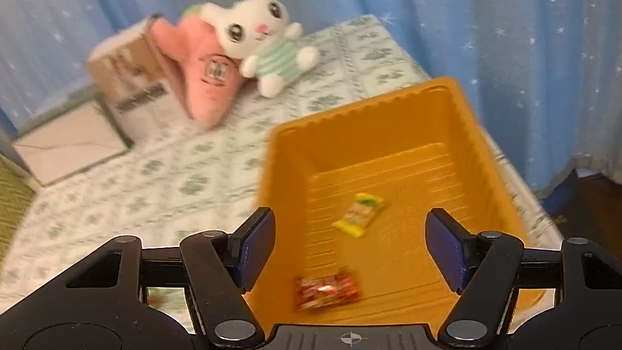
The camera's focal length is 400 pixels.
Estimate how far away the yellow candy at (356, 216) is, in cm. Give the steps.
True span: about 4.7 cm
Edge pixels: (345, 233), (373, 194)
Span in pixels = sqrt((373 - 345)^2 + (233 - 194)^2) = 48 px
Depth = focal length * true span / span in pixels = 400 * 4.7 / 48 = 39.2 cm
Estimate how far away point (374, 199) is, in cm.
38.5
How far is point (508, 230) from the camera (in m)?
0.249
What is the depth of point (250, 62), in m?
0.605
